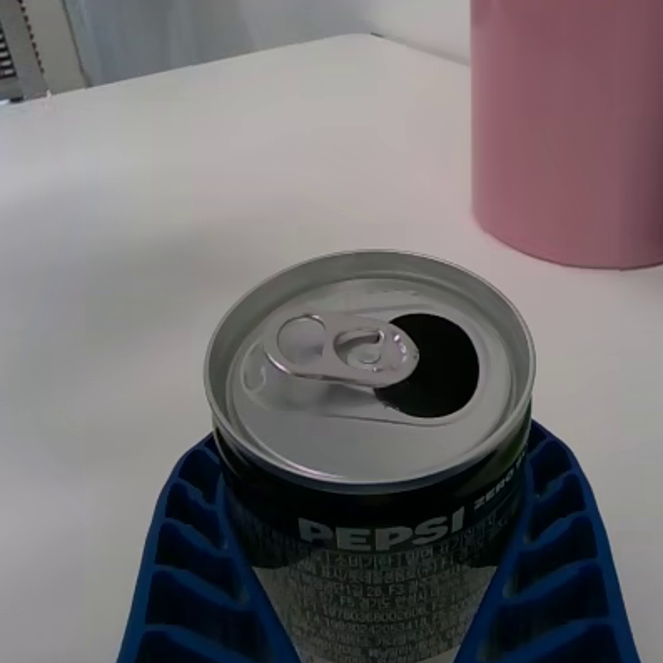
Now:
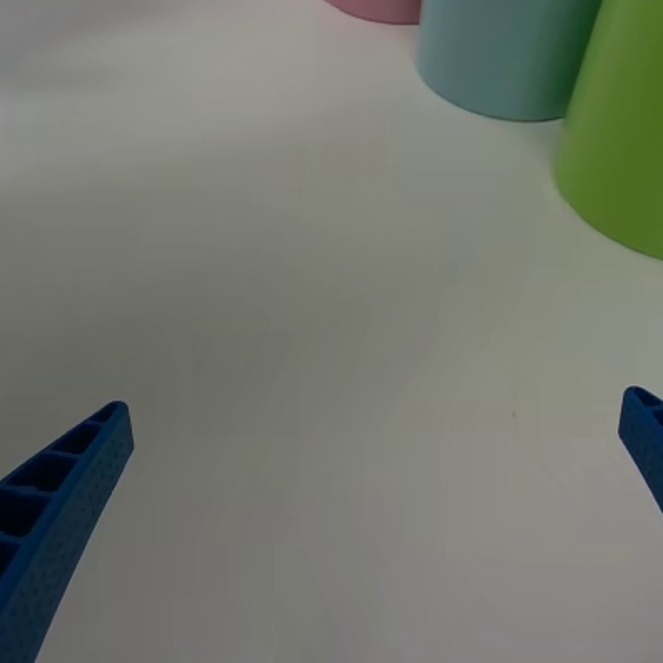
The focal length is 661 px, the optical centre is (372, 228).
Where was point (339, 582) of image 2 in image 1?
out of view
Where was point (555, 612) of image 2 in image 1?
out of view
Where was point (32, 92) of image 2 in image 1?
[31, 481]
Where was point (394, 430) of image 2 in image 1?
out of view
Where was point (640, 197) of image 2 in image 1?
out of view
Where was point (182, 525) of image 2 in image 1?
out of view
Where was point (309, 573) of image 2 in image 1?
out of view
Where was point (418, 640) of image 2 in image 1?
out of view
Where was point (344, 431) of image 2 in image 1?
out of view
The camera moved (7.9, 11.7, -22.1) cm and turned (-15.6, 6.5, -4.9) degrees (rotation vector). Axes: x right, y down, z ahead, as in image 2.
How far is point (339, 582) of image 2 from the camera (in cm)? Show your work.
Match in image 1: out of view, so can't triangulate
Estimated depth: about 26.5 cm
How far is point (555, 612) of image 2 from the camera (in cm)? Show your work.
Match in image 1: out of view, so can't triangulate
Estimated depth: about 26.4 cm
